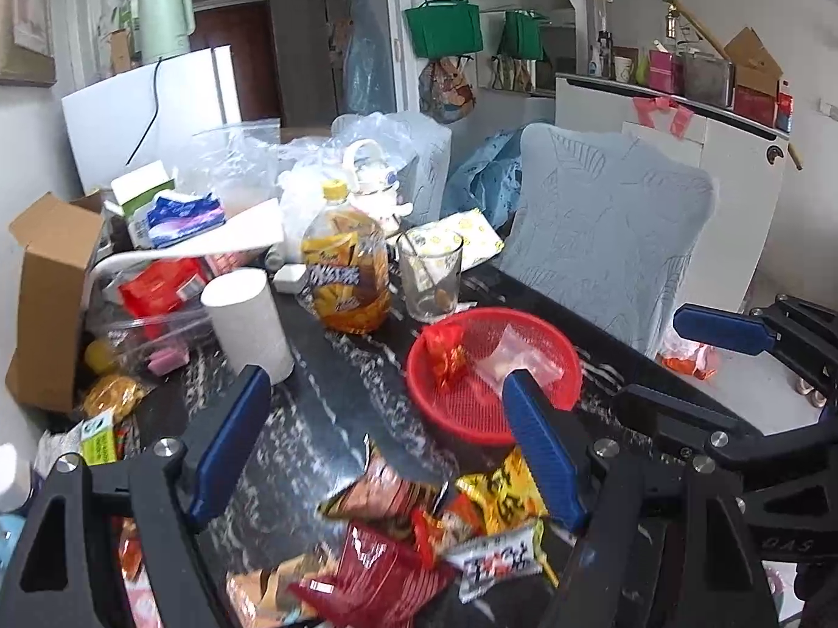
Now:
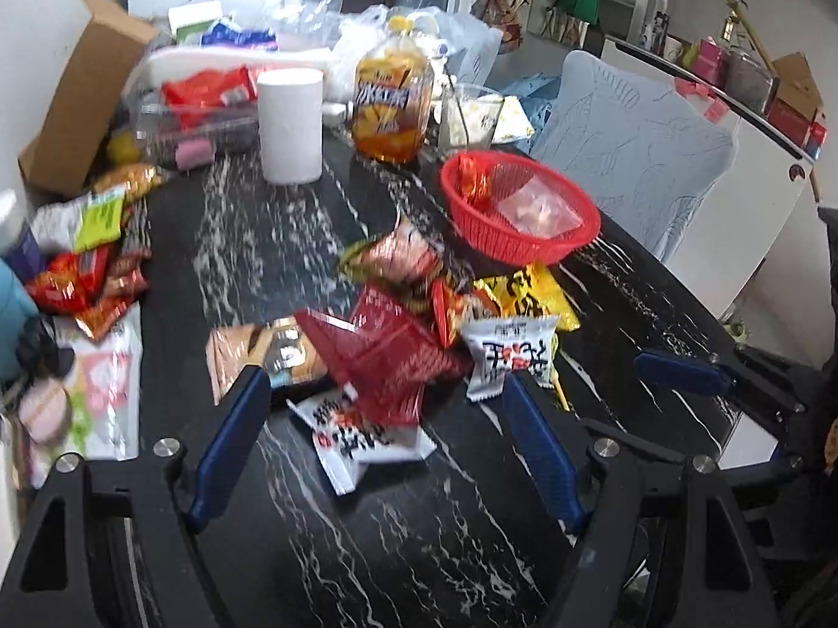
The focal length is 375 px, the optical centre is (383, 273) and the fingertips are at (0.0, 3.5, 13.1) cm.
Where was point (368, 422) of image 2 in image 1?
out of view
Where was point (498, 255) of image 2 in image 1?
[479, 443]
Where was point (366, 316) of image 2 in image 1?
[351, 574]
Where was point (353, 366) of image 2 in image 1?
[348, 619]
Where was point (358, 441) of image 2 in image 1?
out of view
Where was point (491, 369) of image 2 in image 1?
[474, 581]
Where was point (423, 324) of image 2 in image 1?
[409, 547]
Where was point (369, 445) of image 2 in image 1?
out of view
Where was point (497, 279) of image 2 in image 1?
[478, 478]
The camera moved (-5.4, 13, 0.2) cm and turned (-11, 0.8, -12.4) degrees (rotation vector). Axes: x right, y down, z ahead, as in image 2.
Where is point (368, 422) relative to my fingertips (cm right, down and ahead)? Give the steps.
In image 1: out of view, so can't triangulate
Depth by eye ≈ 20.9 cm
Right of the camera ≈ -0.9 cm
Down from the camera ≈ 8.9 cm
Offset = (right, down, depth) - fingertips = (-0.9, 8.9, 20.9) - (0.0, 3.5, 13.1) = (-0.9, 5.4, 7.8) cm
Between the fingers? no
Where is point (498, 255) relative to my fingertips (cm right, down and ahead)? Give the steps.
In image 1: (479, 443)
Lens distortion: too large to triangulate
Depth by eye ≈ 34.8 cm
Right of the camera ≈ 11.1 cm
Down from the camera ≈ -1.7 cm
Offset = (right, down, depth) - fingertips = (11.1, -1.7, 34.8) - (0.0, 3.5, 13.1) = (11.1, -5.2, 21.7) cm
Between the fingers? no
